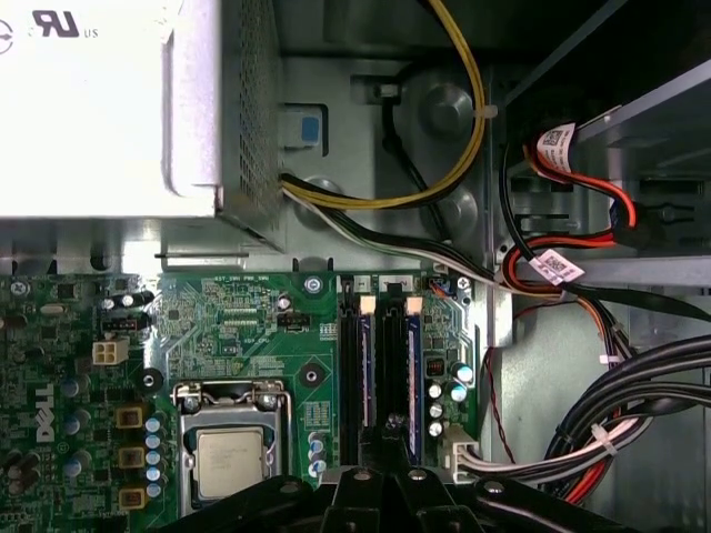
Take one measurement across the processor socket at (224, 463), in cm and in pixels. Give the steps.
True span ≈ 3.1 cm
Endpoints: (194, 465), (263, 462)
Span in the image = sqrt((263 - 194)^2 + (465 - 462)^2) = 69 px
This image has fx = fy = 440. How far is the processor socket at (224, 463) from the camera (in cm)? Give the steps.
Distance = focal length * true span / span in the image = 440 * 3.1 / 69 = 19.8 cm
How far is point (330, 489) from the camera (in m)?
0.105
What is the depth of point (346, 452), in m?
0.206
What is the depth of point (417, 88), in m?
0.224
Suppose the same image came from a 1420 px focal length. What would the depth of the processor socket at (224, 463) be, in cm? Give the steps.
Distance = focal length * true span / span in the image = 1420 * 3.1 / 69 = 63.8 cm
